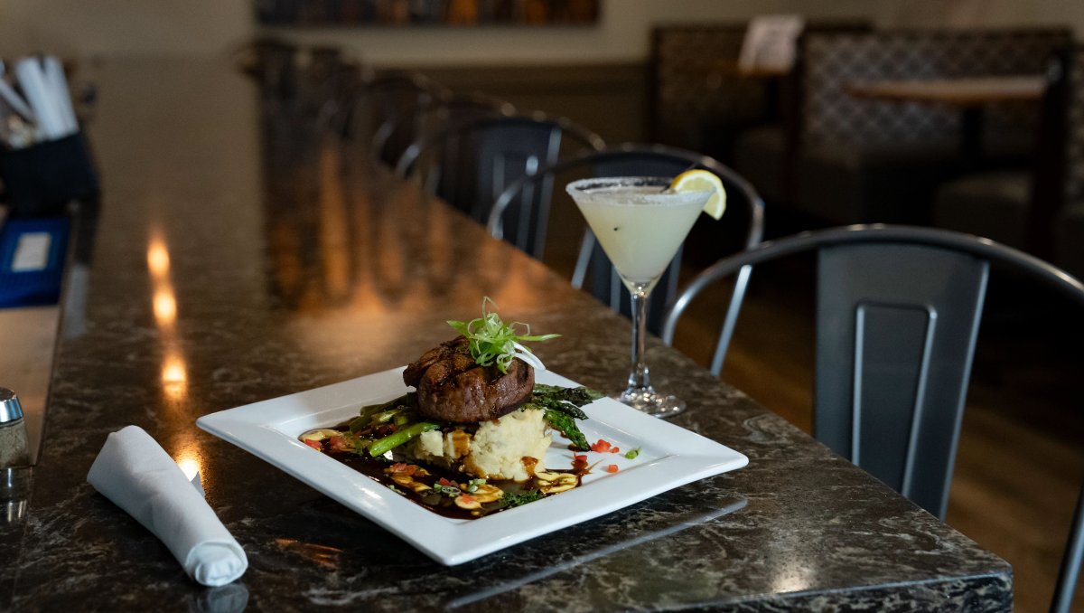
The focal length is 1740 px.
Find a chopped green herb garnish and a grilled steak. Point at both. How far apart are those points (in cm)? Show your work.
Chopped green herb garnish: at (498, 338), depth ≈ 115.9 cm
Grilled steak: at (466, 384), depth ≈ 113.3 cm
Gap in the image plane ≈ 3.5 cm
Depth gap = 115.9 - 113.3 = 2.6 cm
Total distance = √(gap in the image plane² + depth gap²) = √(3.5² + 2.6²) = 4.4 cm
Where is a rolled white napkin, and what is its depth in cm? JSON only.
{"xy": [166, 505], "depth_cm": 108.2}
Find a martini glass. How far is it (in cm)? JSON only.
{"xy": [639, 255], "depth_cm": 137.9}
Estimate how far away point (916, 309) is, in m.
1.618
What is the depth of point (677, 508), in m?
1.155
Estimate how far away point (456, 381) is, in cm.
113.8
